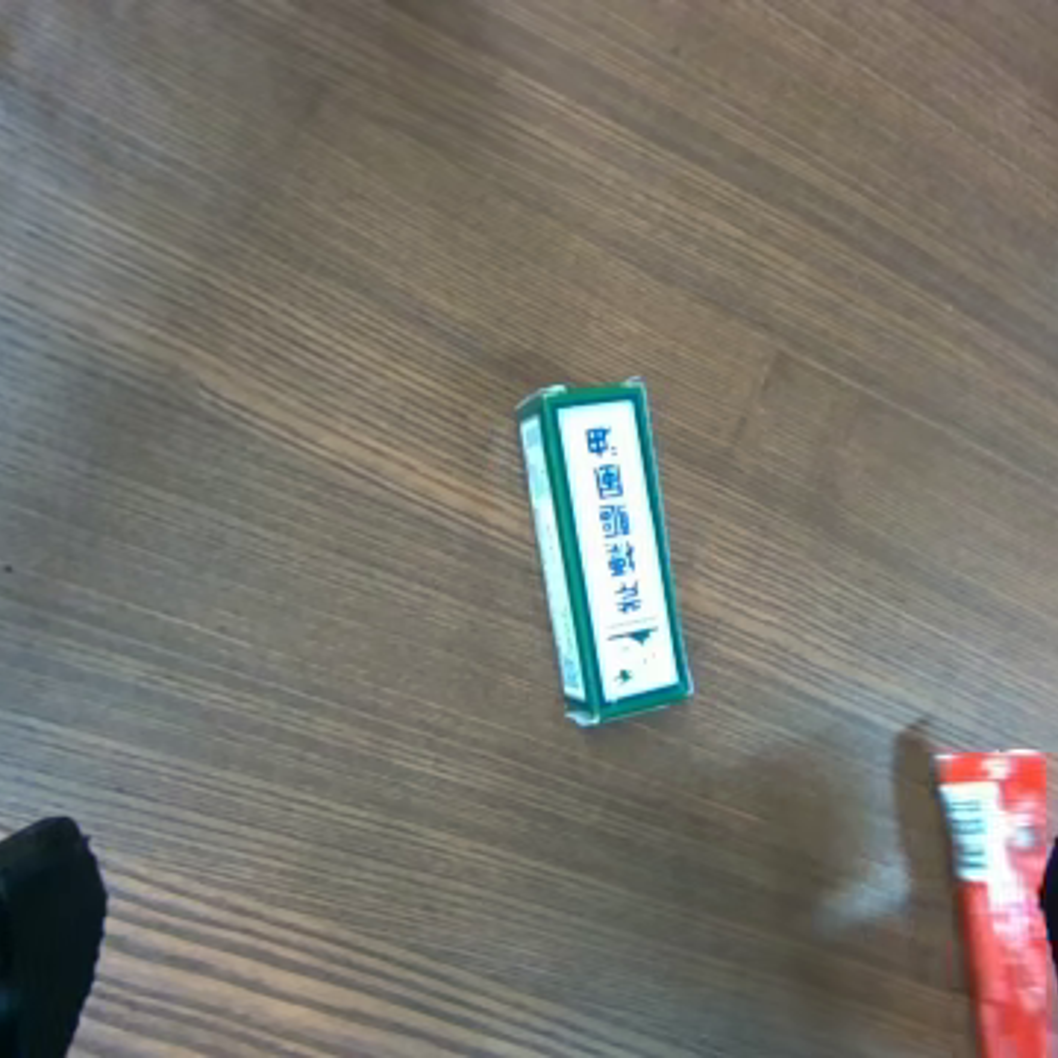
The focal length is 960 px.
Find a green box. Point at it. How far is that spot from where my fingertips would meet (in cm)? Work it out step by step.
Where the fingertips would meet: at (570, 869), depth: about 9.5 cm
Green box: at (586, 436), depth: about 27.0 cm
Forward = object depth - fingertip depth = 27.0 - 9.5 = 17.5 cm
Right of the fingertips: about 0.3 cm
Down from the fingertips: about -6.1 cm
Straight-line distance = sqrt(forward^2 + right^2 + down^2) = sqrt(17.5^2 + 0.3^2 + (-6.1)^2) = 18.5 cm
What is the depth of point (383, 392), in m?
0.280
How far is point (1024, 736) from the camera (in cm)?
35.3
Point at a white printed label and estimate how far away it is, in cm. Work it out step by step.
Pixel: (612, 504)
Opposite edges: (595, 402), (641, 693)
Size in the image = sqrt((641 - 595)^2 + (693 - 402)^2) = 295 px
Physical size: about 8.4 cm
Distance = focal length * physical size / size in the image = 960 * 8.4 / 295 = 27.3 cm
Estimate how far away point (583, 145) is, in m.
0.303
